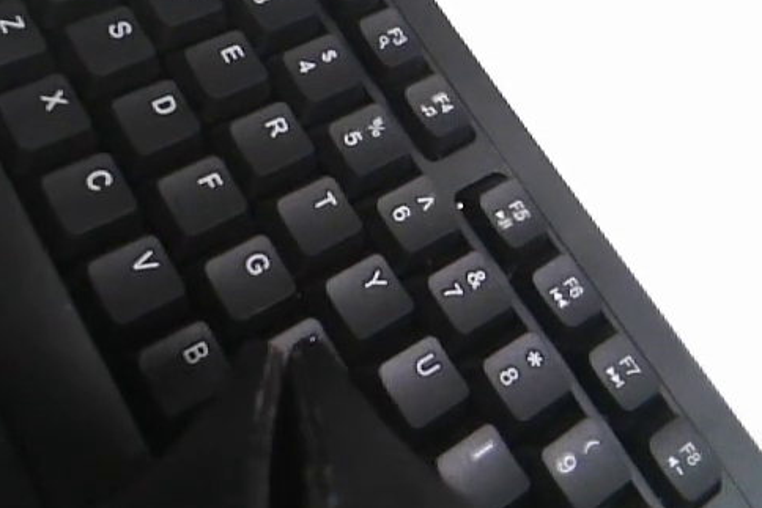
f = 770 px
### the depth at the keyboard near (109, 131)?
15.3 centimetres

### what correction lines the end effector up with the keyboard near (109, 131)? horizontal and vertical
3.3 centimetres left / 3.7 centimetres up

